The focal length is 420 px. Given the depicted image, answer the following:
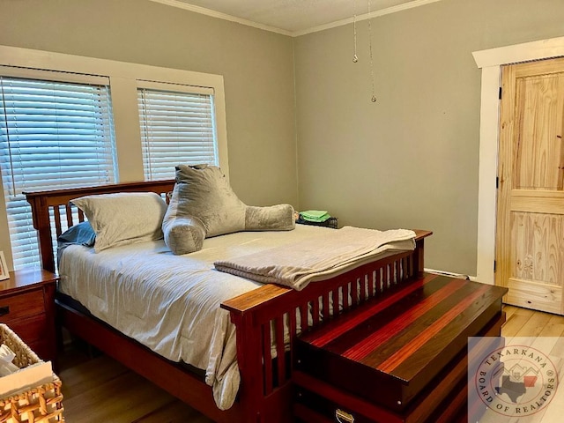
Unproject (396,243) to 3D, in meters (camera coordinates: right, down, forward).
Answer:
(0.62, 0.17, 2.29)

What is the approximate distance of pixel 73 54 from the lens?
289cm

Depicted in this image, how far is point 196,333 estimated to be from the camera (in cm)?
173

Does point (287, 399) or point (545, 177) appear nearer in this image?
point (287, 399)

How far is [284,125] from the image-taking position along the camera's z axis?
14.6ft

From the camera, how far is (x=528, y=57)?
304 centimetres

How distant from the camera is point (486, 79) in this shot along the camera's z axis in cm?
327

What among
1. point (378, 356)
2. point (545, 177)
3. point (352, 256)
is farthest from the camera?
point (545, 177)

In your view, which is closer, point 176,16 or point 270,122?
point 176,16

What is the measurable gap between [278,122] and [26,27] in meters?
2.34

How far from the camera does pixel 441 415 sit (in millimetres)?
1659

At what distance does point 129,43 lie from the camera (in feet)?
10.4

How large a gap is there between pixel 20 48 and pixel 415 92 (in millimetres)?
2975

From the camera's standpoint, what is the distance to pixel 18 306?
92.4 inches

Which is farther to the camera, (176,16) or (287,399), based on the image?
(176,16)

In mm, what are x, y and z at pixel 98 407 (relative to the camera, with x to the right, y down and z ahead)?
(-948, 1012, 2184)

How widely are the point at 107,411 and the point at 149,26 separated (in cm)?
270

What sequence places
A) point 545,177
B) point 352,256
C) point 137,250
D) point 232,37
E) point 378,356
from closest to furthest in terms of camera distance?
point 378,356, point 352,256, point 137,250, point 545,177, point 232,37

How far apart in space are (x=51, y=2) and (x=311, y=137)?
255 cm

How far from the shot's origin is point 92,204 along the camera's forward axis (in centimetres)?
262

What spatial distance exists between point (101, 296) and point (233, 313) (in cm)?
111

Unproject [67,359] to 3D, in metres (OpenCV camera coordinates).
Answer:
(-1.38, 0.95, 2.73)

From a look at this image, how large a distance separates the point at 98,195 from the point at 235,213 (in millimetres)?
932
